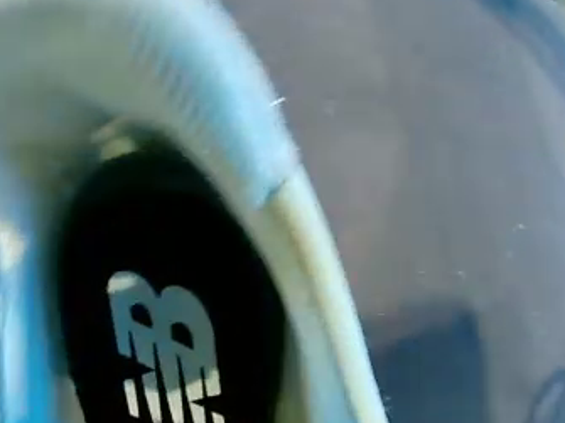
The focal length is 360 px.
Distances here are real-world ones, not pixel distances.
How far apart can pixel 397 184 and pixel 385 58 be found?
0.075 m

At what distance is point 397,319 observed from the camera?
14.0cm

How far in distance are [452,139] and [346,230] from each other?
0.081 meters

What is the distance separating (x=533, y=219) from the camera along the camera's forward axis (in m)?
0.166

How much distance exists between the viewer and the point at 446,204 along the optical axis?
15.8cm

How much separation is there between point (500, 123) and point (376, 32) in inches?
3.41

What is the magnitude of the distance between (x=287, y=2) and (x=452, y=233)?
15.2 cm

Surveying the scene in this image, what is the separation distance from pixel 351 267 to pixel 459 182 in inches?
2.91

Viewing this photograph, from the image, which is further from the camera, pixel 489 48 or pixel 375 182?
pixel 489 48

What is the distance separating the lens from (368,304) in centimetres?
14.0

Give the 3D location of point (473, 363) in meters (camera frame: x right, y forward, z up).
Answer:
(0.091, 0.140, -0.066)

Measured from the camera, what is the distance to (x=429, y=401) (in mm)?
132

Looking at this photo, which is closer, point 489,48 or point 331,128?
point 331,128

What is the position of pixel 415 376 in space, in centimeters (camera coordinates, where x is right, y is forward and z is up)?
(5.9, 13.5, -6.8)

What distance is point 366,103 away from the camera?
167mm

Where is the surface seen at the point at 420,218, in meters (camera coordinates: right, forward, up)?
(0.062, 0.154, -0.001)

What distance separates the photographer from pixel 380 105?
168 millimetres

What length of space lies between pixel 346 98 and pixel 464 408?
0.157 metres

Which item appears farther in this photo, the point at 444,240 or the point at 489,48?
the point at 489,48

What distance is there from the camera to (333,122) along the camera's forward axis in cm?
16.1

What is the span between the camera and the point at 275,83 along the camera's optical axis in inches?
6.43
